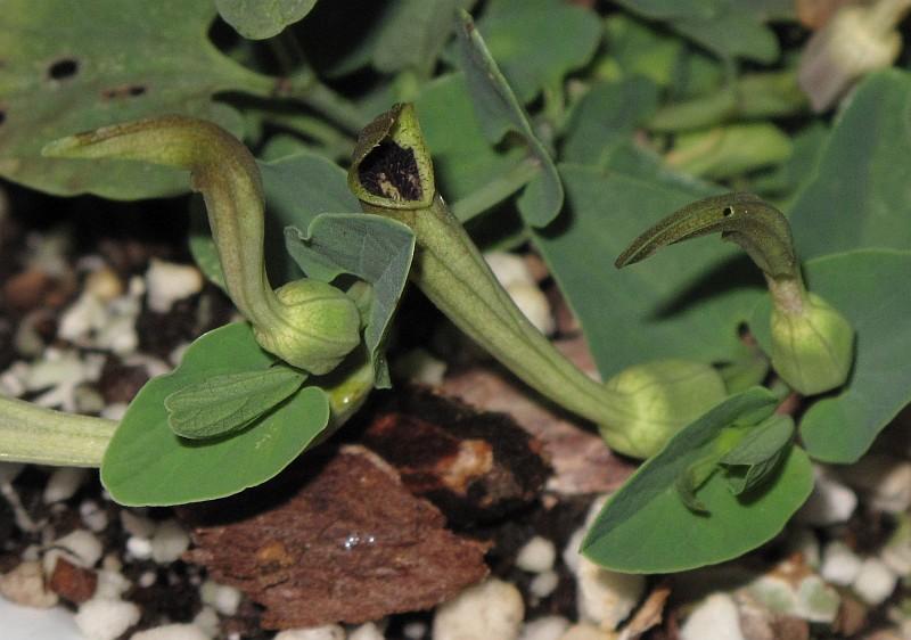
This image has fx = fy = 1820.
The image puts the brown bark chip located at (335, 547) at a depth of 15 centimetres.
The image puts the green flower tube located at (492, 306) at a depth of 14 centimetres.
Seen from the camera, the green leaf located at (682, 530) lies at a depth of 14 centimetres.
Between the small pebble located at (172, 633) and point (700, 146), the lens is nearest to the small pebble located at (172, 633).
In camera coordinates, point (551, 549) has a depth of 16 centimetres.
